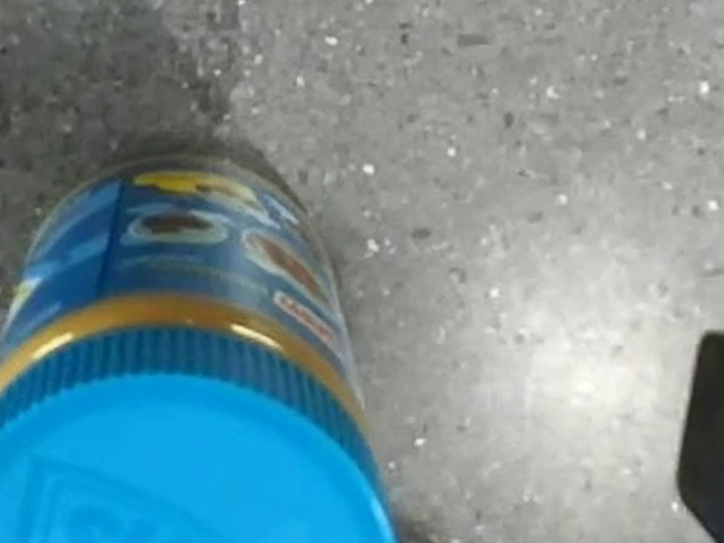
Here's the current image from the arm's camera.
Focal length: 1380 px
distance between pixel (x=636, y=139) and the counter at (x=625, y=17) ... 2.8 cm
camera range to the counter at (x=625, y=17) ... 32.4 cm
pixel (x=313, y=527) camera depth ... 21.6 cm
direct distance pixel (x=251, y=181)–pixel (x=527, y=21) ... 7.1 cm
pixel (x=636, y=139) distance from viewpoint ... 33.4 cm
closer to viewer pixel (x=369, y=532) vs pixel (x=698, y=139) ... pixel (x=369, y=532)
